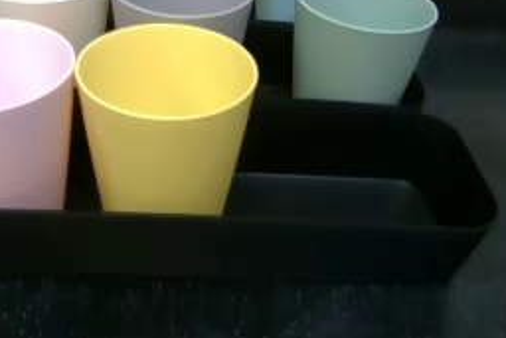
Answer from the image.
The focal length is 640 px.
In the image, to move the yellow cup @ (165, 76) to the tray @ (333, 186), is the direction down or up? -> down
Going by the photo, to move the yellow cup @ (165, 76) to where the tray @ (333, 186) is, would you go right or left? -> right
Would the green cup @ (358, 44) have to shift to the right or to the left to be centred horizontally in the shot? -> left
